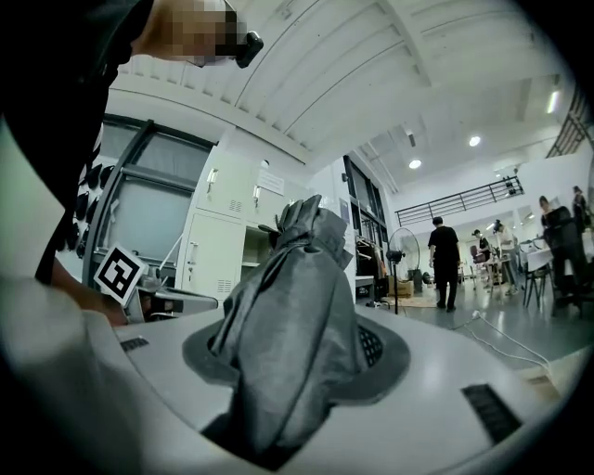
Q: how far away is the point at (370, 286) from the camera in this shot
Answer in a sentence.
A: In camera coordinates, the point at (370, 286) has a depth of 1.837 meters.
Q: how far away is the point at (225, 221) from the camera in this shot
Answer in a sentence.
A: In camera coordinates, the point at (225, 221) has a depth of 0.712 meters.
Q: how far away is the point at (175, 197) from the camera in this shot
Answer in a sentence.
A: In camera coordinates, the point at (175, 197) has a depth of 1.146 meters.
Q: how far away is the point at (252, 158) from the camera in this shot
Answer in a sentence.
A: In camera coordinates, the point at (252, 158) has a depth of 1.475 meters.
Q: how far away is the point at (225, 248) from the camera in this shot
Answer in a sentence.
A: In camera coordinates, the point at (225, 248) has a depth of 0.688 meters.
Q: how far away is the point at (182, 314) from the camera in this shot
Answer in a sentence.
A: In camera coordinates, the point at (182, 314) has a depth of 0.159 meters.
